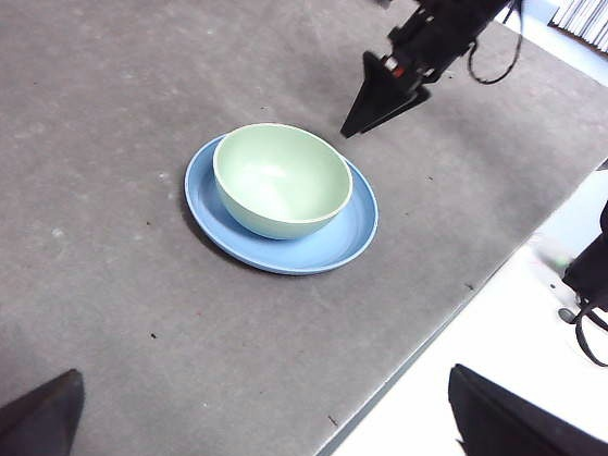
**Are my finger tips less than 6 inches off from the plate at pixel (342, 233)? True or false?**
False

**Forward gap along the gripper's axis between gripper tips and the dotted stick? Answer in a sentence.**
I can't tell, because I don't see any dotted stick.

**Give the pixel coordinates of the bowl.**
(276, 180)

